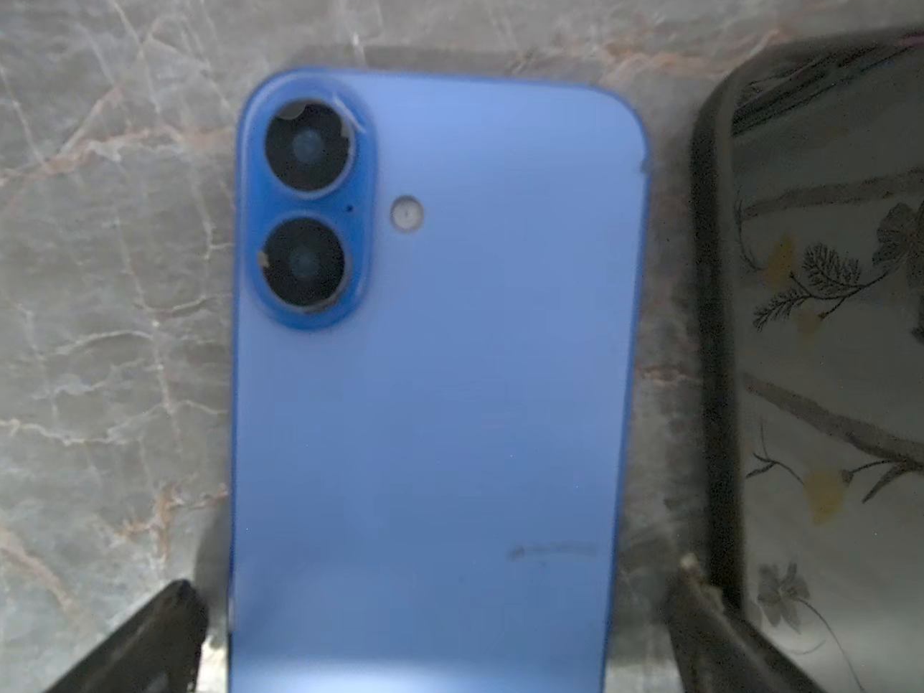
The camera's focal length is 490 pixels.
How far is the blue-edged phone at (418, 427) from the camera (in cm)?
8.6
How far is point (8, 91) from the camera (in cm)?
8.9
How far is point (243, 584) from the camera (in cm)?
8.8
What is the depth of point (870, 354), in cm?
8.2
